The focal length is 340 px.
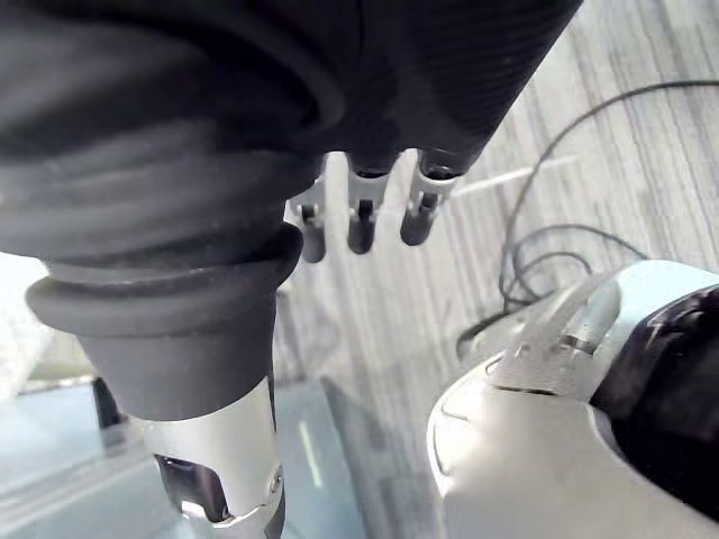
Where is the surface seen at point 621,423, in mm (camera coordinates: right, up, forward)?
(119, -62, 148)

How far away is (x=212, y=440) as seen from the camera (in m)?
0.07

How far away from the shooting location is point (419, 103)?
7.4cm

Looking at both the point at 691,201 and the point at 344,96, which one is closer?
the point at 344,96

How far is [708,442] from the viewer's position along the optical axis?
11.9 cm

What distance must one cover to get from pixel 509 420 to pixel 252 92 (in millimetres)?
174

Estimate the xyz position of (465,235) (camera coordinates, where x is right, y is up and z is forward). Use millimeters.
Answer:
(198, 82, 582)

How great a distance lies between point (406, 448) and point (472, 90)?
0.64 metres

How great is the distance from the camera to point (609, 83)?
0.52 metres

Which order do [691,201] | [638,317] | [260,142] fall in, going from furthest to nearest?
[691,201], [638,317], [260,142]

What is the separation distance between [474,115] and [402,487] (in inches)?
26.34

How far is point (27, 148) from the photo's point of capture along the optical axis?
4.2cm

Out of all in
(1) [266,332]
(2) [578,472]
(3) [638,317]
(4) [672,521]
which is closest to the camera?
(1) [266,332]

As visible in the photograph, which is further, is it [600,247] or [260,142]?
[600,247]

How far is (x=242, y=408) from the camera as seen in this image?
0.07m

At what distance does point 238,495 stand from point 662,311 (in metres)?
0.19

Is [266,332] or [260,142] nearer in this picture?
[260,142]

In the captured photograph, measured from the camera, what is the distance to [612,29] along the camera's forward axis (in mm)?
522

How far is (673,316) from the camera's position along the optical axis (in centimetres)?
15.0

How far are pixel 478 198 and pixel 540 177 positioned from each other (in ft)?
0.33

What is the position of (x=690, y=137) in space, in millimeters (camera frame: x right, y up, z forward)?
(505, 216, 494)

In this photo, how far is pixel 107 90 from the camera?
40mm

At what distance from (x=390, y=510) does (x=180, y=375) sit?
684mm
